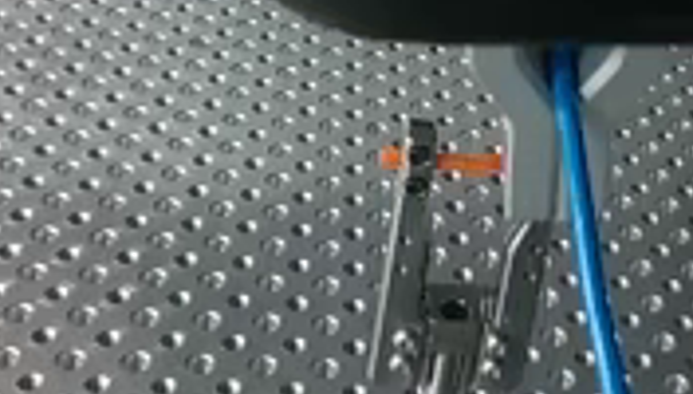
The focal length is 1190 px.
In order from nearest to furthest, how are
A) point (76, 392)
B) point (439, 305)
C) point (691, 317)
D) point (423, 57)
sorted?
point (439, 305), point (76, 392), point (691, 317), point (423, 57)

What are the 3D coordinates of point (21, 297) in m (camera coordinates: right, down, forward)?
(-0.108, 0.033, 0.416)

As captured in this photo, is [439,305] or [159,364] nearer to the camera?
[439,305]

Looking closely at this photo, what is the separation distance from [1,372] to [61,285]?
42 millimetres

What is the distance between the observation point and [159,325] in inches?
16.15

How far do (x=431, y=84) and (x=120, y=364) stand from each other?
0.212 m

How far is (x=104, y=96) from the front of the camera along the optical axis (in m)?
0.515

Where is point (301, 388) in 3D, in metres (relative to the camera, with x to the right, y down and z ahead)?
(-0.014, 0.061, 0.393)

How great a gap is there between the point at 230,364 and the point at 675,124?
246mm

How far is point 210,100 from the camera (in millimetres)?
519

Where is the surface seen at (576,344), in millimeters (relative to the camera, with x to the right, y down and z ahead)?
(80, 52, 415)

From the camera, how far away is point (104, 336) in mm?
407

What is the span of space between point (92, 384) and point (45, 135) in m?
0.135

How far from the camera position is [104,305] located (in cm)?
41.7

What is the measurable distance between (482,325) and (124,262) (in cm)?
22.0

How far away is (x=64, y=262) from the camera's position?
0.432 metres

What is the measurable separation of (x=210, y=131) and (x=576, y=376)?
18.8 centimetres

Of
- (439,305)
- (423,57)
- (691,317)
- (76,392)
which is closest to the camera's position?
(439,305)

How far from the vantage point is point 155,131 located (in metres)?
0.502

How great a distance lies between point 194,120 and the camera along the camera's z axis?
0.506 m

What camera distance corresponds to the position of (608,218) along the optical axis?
0.474 metres

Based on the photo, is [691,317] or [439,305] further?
[691,317]
